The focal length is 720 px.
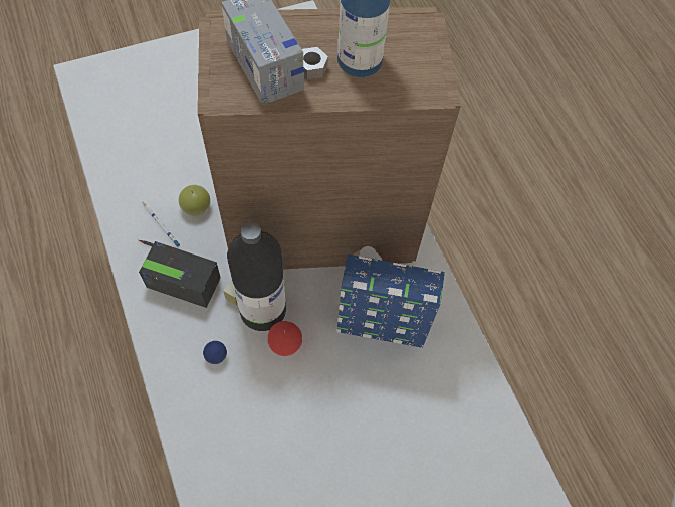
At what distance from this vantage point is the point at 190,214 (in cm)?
143.1

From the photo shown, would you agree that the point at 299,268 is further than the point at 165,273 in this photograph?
Yes

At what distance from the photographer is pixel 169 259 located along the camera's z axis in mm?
1335

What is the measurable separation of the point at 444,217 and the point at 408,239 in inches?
45.61

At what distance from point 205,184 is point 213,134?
1.622 ft

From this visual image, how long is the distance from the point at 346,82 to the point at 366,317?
43.8 cm

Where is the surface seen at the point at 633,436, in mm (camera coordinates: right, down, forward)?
(895, 552, 2144)

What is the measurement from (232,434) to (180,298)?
28.0 centimetres

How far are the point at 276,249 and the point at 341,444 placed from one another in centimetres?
37.2

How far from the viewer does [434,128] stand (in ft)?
3.386

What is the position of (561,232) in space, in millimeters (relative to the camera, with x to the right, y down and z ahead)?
(776, -71, 2457)

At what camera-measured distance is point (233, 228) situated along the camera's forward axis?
1.254m

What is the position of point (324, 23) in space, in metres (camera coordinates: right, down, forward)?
(-0.019, -0.338, 1.055)

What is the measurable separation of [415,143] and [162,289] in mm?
584

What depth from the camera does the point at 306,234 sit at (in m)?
1.293

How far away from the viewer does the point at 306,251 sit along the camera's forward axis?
1353 millimetres

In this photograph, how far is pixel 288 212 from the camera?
47.95 inches

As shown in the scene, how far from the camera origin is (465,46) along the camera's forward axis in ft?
9.272

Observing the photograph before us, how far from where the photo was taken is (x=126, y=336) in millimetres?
2238

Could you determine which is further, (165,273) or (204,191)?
(204,191)
